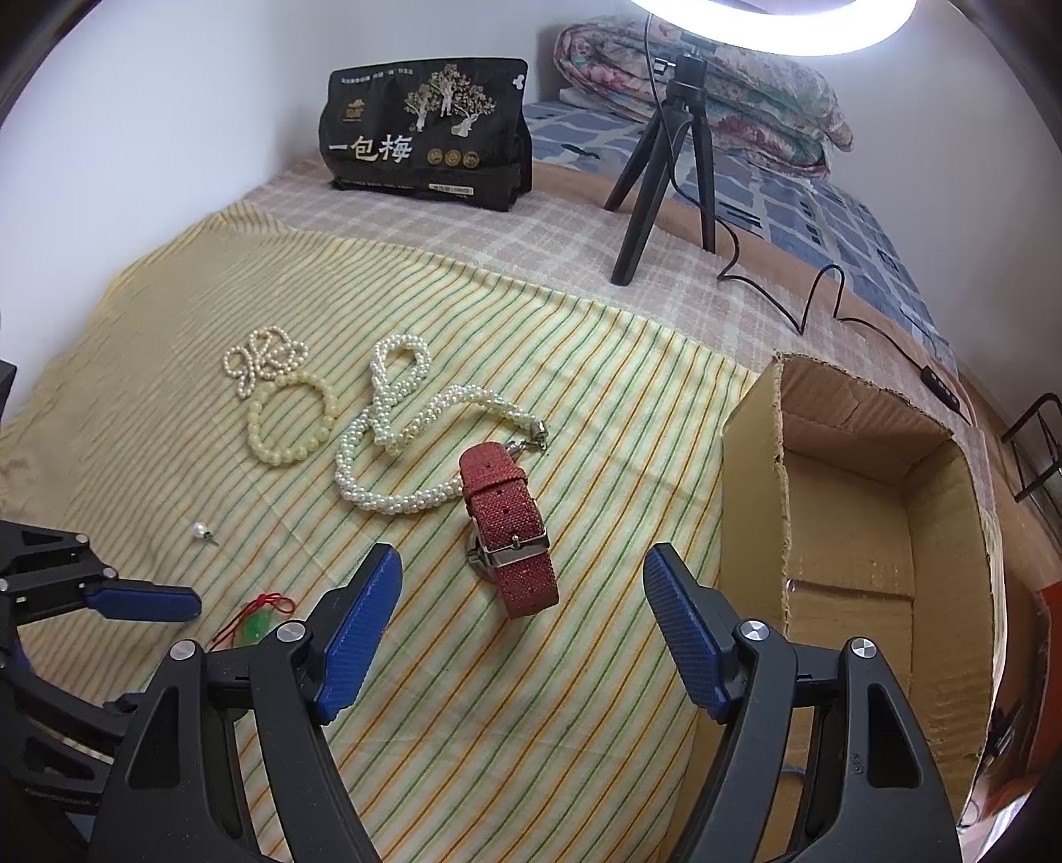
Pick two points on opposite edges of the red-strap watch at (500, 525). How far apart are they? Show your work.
Real size ≈ 6.2 cm
Edge pixels: (475, 445), (529, 614)
Size in the image = sqrt((529 - 475)^2 + (614 - 445)^2) = 177 px
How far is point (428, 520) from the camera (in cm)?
17.2
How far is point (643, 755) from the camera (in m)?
0.121
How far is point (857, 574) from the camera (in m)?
0.158
